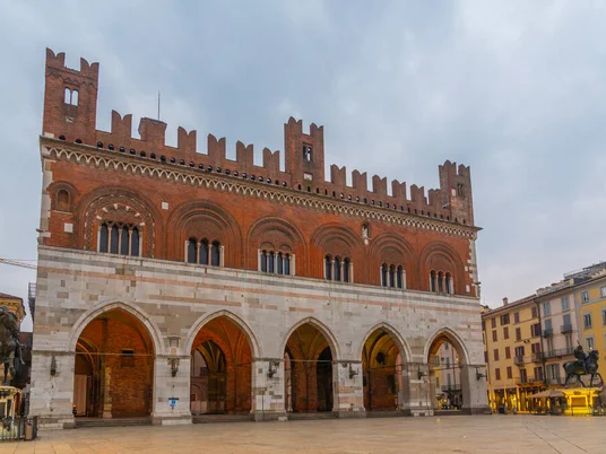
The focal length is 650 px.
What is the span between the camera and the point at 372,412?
32.3m

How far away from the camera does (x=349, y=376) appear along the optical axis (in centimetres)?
3067

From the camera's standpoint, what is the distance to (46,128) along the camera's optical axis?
25930 mm

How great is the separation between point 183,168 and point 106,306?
22.6 feet

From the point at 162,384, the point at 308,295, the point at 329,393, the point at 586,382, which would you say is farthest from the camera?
the point at 586,382

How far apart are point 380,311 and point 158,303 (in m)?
11.6

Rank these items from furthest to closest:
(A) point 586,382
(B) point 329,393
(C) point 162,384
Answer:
(A) point 586,382
(B) point 329,393
(C) point 162,384

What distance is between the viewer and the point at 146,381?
28999mm

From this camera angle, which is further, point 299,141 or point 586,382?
point 586,382

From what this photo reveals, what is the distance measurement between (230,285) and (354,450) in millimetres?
16384

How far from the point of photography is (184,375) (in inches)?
1028

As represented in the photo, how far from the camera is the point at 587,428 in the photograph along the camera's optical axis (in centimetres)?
1871

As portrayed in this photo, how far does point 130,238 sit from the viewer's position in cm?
2664

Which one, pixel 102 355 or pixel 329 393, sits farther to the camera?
pixel 329 393

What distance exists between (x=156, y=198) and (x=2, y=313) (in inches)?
382

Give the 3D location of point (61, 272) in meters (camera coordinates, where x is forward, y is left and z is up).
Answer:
(24.61, 9.10, -1.73)

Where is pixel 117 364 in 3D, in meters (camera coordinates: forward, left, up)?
(28.51, 8.12, -6.00)

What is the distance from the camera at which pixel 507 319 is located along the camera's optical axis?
194 feet

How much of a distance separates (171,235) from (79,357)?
901cm

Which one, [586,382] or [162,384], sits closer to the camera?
[162,384]

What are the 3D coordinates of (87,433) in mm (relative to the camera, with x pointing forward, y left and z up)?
(20485, 6761, -6477)

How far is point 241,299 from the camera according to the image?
28.4 meters

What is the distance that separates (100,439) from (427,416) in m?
19.2
